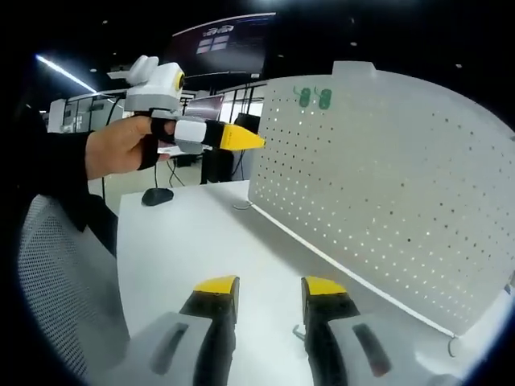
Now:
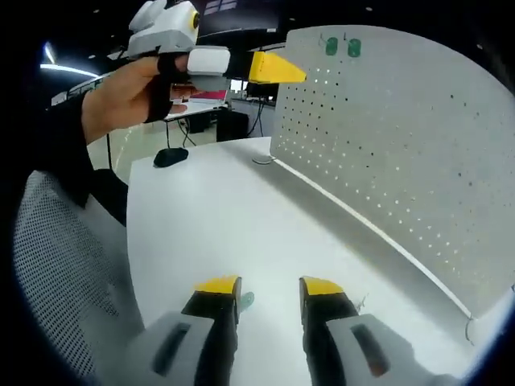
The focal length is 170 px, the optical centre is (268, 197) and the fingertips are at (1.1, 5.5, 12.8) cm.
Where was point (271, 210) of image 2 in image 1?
[245, 254]
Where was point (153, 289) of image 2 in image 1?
[141, 310]
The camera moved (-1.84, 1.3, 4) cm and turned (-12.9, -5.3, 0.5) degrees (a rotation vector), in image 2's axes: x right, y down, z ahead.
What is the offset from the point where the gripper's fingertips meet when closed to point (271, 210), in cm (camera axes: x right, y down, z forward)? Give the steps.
Same point in image 1: (245, 254)
Lens distortion: small
Corrected for the turn = (245, 254) rotated by (12.9, 5.3, -0.5) degrees = (262, 214)
Shift in x = 262 − 271 = -9 px, too small to triangulate
Estimated depth ≈ 29.4 cm
Right of the camera = (x − centre x) × depth / focal length = (271 − 268) × 29.4 / 170 = 0.5 cm
Down from the camera = (y − centre y) × depth / focal length = (210 − 197) × 29.4 / 170 = 2.2 cm
From the fingertips = (right, down, depth) − fingertips = (0.5, 2.2, 29.4) − (1.1, 5.5, 12.8) = (-0.6, -3.3, 16.6) cm
If I closed now, would that point be between the fingertips? no
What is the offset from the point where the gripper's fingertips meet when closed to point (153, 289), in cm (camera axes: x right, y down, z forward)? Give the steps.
Same point in image 1: (141, 310)
Lens distortion: too large to triangulate
Estimated depth ≈ 14.3 cm
Right of the camera ≈ -13.4 cm
Down from the camera ≈ 10.8 cm
From the fingertips = (right, down, depth) − fingertips = (-13.4, 10.8, 14.3) − (1.1, 5.5, 12.8) = (-14.5, 5.3, 1.5) cm
If I closed now, would that point be between the fingertips? no
